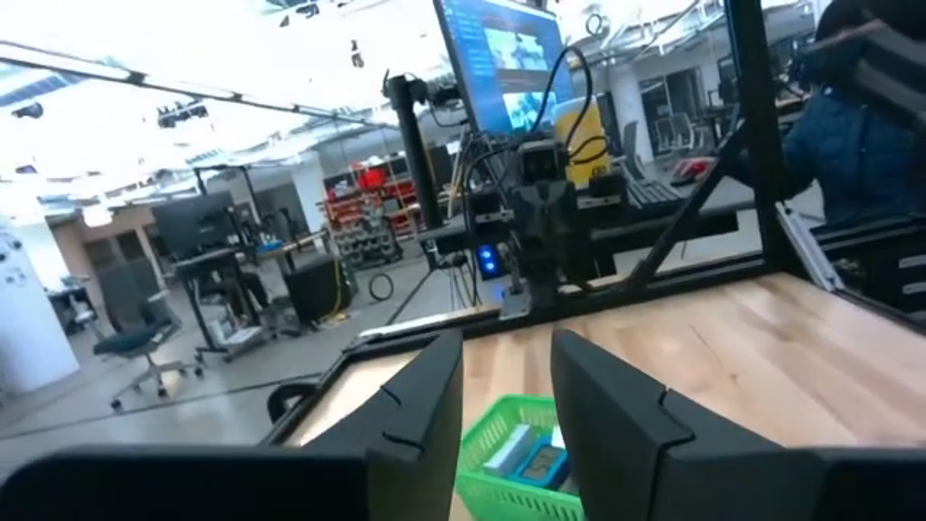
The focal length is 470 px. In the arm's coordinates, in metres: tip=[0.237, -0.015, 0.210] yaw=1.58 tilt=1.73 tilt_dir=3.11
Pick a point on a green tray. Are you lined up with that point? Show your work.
Green tray: pixel (499, 500)
Going straight down, the gripper lands: below the image
Error right in the image ~ -0.040 m
Error up in the image ~ 0.199 m
Image right, in the arm's axes = (cos(yaw), sin(yaw)) = (cos(1.58), sin(1.58)) = (-0.009, 1.000)
Image up, in the arm's axes = (-sin(yaw), cos(yaw)) = (-1.000, -0.009)
Move = error right * image right + error up * image up = -0.040 * (-0.009, 1.000) + 0.199 * (-1.000, -0.009) = (-0.199, -0.042) m
Goal = tip + move = (0.237, -0.015) + (-0.199, -0.042) = (0.038, -0.057) m
Distance to move = sqrt((-0.199)**2 + (-0.042)**2) = 0.203 m
Lined up (within 0.02 m)? 0.203 >= 0.02, so no
